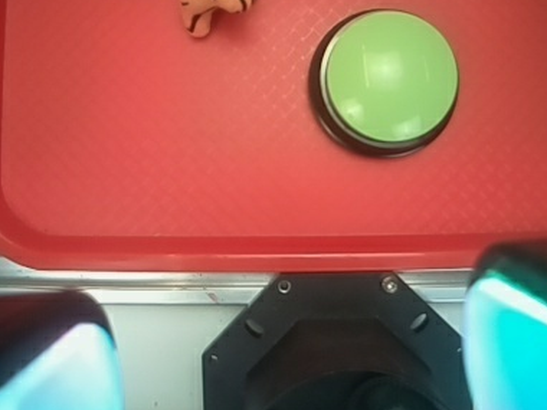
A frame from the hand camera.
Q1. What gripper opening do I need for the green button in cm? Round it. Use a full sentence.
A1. To grasp the green button, the gripper must open about 7 centimeters.

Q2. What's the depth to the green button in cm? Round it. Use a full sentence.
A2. The distance from the camera to the green button is 25 centimeters.

